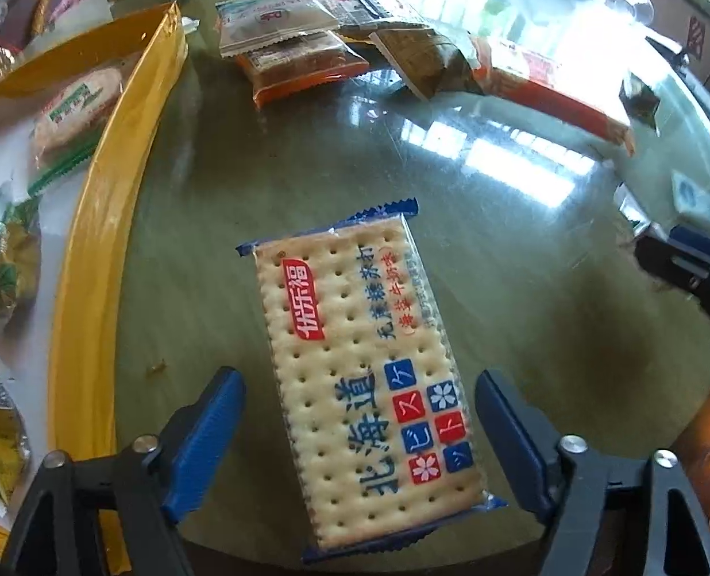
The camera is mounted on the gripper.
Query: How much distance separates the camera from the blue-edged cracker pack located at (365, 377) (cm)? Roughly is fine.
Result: About 10 cm
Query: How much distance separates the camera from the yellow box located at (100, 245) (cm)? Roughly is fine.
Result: About 11 cm
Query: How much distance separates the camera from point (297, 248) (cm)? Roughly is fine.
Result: About 12 cm
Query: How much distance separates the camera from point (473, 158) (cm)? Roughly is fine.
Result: About 20 cm
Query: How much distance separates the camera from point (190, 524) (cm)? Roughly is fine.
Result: About 12 cm
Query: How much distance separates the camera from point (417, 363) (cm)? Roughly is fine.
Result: About 10 cm
